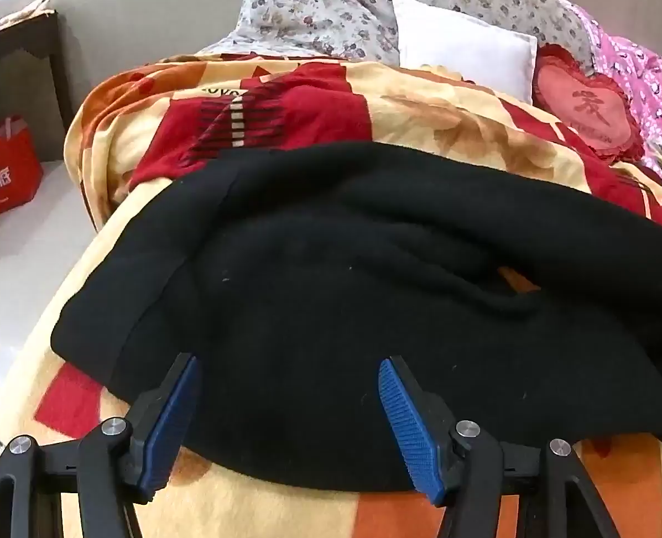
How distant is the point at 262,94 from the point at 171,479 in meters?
0.33

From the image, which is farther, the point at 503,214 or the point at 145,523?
the point at 503,214

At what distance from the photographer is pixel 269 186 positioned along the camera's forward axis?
0.805ft

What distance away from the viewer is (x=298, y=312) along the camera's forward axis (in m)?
0.19

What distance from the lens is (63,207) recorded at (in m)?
1.02

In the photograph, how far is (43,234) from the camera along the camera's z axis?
91.1 centimetres

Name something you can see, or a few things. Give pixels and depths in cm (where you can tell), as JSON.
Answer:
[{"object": "flowered quilt", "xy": [348, 1], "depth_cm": 69.9}, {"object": "red bag", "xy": [2, 167]}, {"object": "white pillow", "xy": [465, 46], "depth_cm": 64.7}, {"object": "red heart cushion", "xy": [586, 105]}]

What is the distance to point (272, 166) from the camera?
0.815 feet

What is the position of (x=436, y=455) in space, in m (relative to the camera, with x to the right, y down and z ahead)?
(0.026, 0.044, 0.070)

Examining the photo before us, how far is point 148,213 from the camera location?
199mm

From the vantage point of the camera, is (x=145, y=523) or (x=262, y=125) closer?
(x=145, y=523)

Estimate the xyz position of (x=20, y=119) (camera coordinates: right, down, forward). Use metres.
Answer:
(-1.409, -0.735, 0.969)

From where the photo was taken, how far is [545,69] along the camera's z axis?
0.71m

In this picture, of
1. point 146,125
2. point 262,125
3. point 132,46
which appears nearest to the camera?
point 262,125

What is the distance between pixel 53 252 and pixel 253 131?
3.332 ft

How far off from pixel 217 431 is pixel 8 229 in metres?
1.48

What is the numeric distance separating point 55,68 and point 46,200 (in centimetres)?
65.7

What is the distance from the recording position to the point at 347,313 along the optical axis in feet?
0.62
